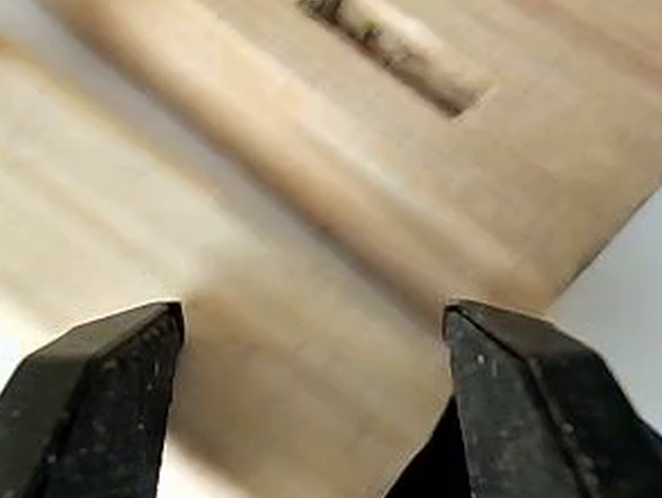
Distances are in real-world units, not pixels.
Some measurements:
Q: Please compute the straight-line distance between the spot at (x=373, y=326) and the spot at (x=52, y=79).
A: 7.4 cm.
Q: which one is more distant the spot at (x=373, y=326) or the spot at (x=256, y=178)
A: The spot at (x=256, y=178).
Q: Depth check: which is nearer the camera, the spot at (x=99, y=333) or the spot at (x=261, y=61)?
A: The spot at (x=99, y=333).
